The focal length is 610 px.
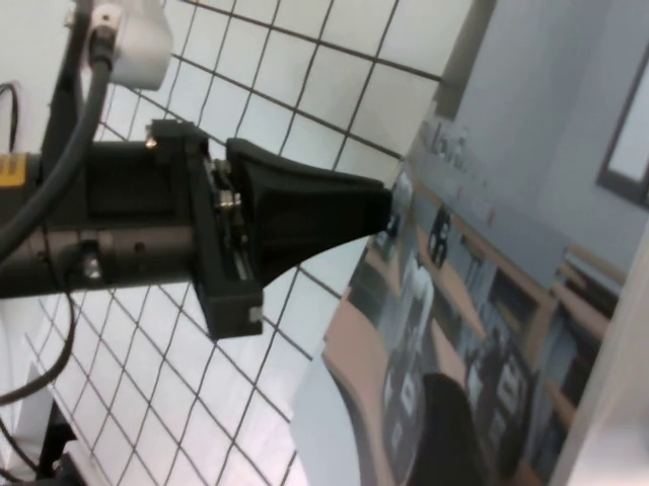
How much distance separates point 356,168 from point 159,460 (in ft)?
0.865

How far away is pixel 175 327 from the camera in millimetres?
429

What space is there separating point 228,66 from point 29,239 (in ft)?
0.745

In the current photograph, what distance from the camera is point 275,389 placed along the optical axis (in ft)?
1.158

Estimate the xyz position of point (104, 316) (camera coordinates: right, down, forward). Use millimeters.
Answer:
(-173, 54, 505)

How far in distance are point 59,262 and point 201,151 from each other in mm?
67

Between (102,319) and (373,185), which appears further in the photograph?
(102,319)

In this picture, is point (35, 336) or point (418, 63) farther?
point (35, 336)

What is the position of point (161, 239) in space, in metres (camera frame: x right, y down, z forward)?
(-0.055, -0.004, 0.219)

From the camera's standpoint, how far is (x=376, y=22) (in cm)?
30.5

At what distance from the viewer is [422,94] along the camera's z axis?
0.285m

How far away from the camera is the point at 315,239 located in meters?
0.258

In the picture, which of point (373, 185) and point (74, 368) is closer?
point (373, 185)

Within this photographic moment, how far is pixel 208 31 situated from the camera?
0.422 meters

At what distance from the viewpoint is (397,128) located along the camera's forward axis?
0.967 feet

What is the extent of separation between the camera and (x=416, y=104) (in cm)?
28.7

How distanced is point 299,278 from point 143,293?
6.78 inches

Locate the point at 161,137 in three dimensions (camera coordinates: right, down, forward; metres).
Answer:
(-0.058, -0.043, 0.229)

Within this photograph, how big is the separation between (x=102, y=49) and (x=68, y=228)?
62 mm

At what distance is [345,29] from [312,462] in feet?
0.755

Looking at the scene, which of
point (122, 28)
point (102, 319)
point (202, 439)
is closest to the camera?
point (122, 28)

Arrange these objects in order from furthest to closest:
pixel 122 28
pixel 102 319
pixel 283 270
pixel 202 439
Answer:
pixel 102 319 → pixel 202 439 → pixel 283 270 → pixel 122 28

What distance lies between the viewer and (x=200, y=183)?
0.742ft
